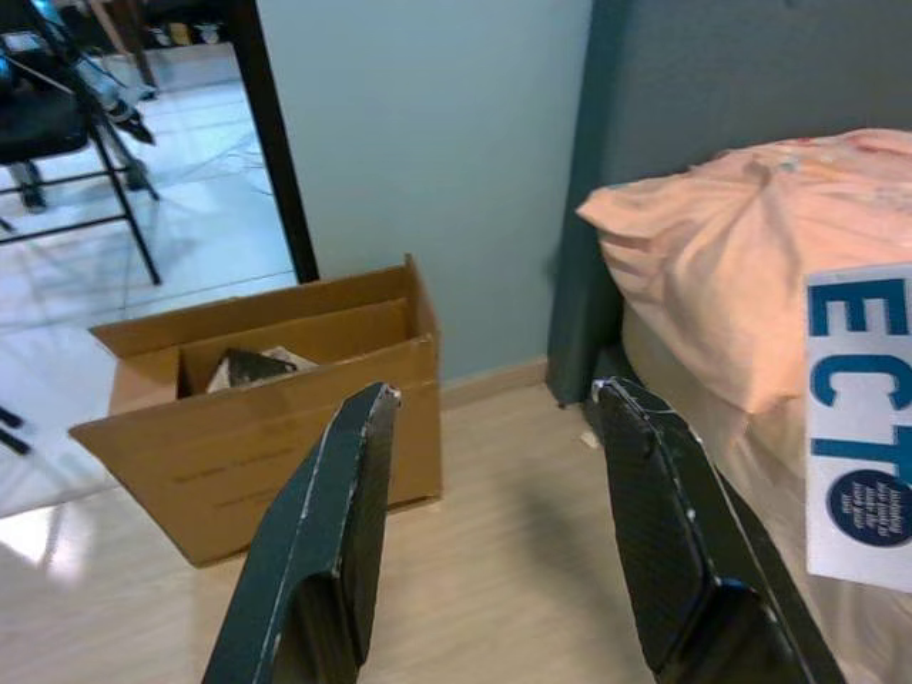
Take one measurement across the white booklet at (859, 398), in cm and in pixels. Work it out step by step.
Physical size ≈ 15.6 cm
Endpoints: (859, 270), (859, 580)
Size in pixels = 580 - 270 = 310 px
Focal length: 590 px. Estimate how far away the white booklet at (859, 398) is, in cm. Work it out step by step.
Depth = focal length × physical size / size in pixels = 590 × 15.6 / 310 = 29.7 cm
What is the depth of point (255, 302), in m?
0.80
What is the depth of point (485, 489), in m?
1.01
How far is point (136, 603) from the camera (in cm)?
89.1
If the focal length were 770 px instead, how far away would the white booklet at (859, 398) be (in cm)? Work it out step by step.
Depth = focal length × physical size / size in pixels = 770 × 15.6 / 310 = 38.7 cm
